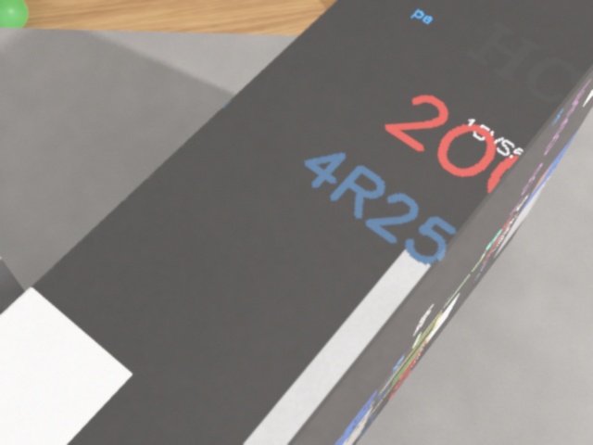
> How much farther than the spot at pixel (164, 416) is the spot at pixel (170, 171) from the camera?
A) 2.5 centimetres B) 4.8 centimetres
A
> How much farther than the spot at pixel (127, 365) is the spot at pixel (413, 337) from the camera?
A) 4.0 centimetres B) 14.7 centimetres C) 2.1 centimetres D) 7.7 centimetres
D
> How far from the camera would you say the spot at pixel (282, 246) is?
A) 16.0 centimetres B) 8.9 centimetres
A
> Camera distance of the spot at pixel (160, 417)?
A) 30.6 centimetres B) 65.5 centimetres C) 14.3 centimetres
C
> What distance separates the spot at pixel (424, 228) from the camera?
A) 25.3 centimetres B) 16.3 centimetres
B
